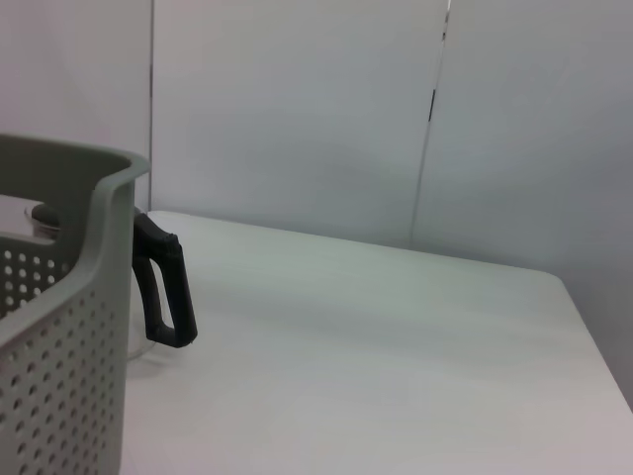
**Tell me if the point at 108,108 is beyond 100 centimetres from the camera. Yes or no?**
No

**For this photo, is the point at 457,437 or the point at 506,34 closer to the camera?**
point at 457,437

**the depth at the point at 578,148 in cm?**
78.4

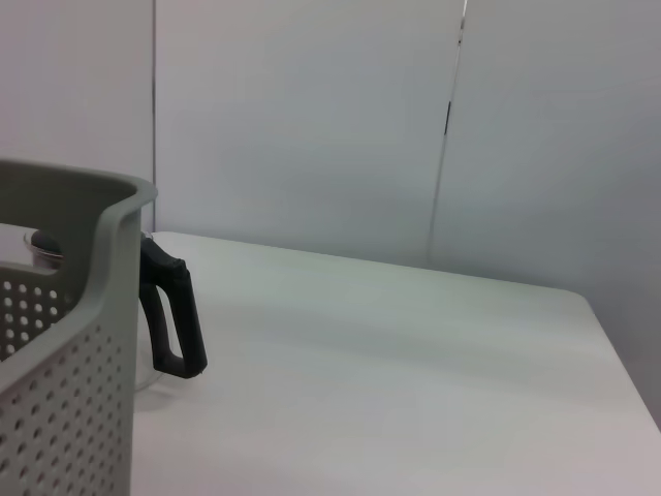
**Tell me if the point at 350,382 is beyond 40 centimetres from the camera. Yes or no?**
Yes

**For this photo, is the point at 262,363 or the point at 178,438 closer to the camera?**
point at 178,438

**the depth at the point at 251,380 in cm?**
52.7

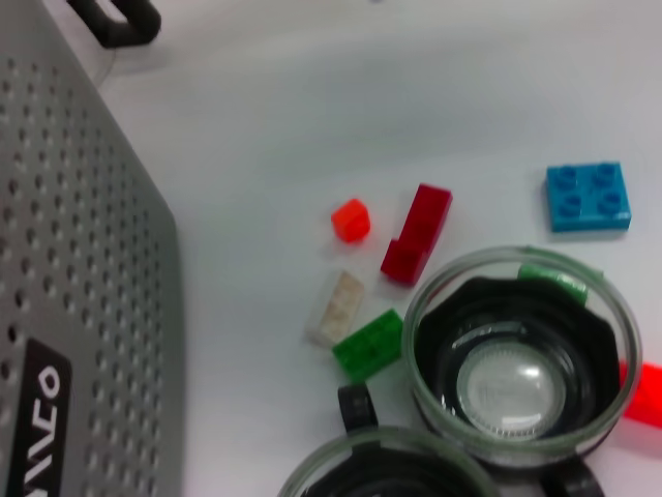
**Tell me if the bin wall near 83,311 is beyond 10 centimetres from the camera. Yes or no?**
Yes

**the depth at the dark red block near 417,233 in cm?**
28.8

